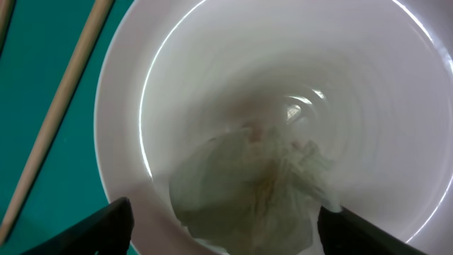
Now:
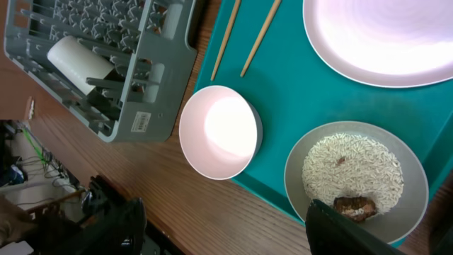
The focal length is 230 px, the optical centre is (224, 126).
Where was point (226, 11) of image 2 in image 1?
out of view
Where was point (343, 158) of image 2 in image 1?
out of view
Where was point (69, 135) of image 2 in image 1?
out of view
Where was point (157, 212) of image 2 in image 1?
out of view
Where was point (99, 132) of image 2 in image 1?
out of view
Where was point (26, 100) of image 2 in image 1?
out of view
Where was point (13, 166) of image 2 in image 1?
out of view
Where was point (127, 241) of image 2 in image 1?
on the gripper
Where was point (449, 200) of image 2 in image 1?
out of view
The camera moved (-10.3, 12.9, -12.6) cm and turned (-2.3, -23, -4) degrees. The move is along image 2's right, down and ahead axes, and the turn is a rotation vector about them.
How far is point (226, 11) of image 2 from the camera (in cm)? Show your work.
In image 1: out of view, so can't triangulate
Depth ≈ 32.9 cm
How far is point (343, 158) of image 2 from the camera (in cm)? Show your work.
In image 1: out of view, so can't triangulate
Depth ≈ 25.0 cm
